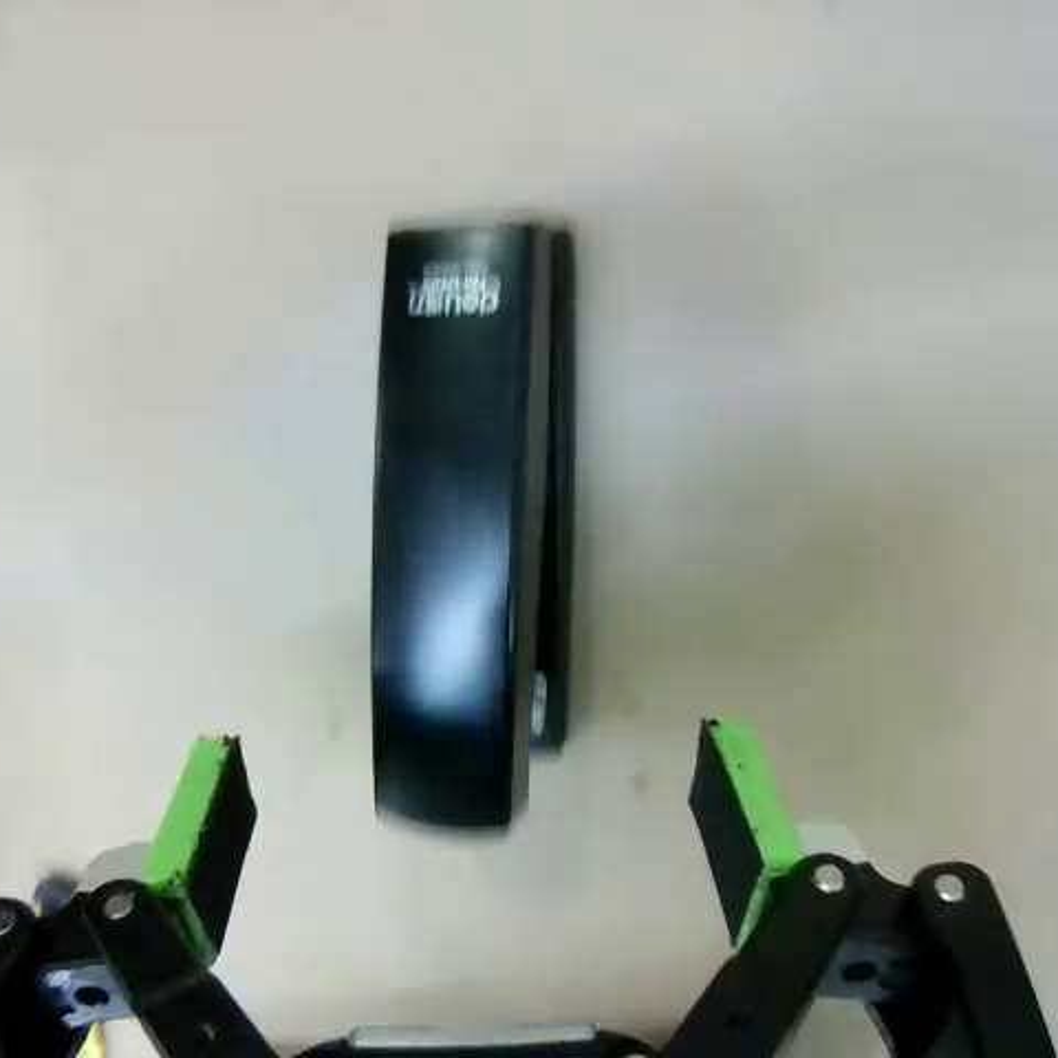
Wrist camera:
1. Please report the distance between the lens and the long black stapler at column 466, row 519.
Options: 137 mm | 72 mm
137 mm
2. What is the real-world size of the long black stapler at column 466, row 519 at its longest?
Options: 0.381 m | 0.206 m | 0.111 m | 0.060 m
0.111 m
